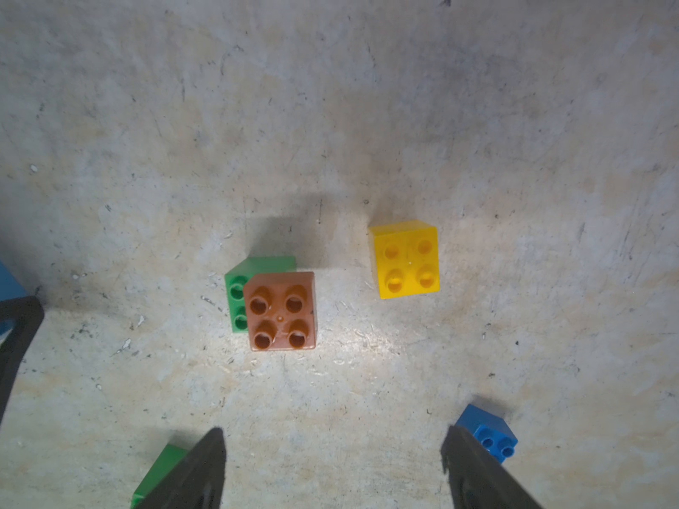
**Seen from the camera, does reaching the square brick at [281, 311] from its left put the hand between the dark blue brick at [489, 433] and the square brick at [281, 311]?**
No

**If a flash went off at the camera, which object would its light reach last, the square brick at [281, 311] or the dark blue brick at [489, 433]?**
The dark blue brick

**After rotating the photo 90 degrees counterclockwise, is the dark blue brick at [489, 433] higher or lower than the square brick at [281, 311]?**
Higher

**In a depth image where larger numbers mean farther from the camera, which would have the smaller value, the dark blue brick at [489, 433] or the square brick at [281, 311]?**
The square brick

